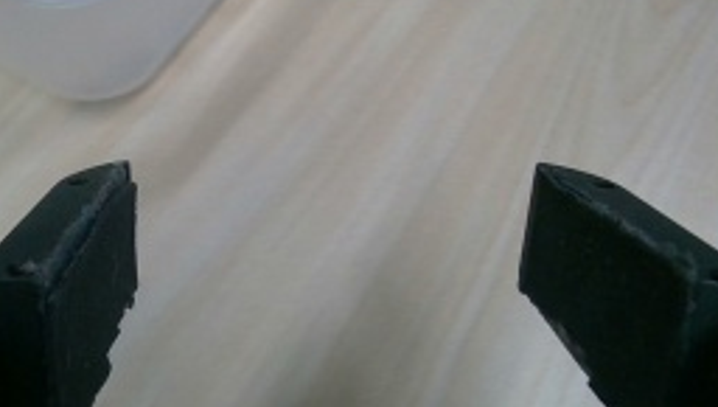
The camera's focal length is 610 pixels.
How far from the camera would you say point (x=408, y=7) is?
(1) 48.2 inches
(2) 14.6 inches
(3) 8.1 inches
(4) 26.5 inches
(3) 8.1 inches
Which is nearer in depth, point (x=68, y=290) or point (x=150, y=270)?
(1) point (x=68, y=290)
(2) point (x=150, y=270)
(1) point (x=68, y=290)
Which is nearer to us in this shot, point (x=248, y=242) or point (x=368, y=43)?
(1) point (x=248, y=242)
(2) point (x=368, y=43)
(1) point (x=248, y=242)
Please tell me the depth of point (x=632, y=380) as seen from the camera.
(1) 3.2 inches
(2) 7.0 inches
(1) 3.2 inches
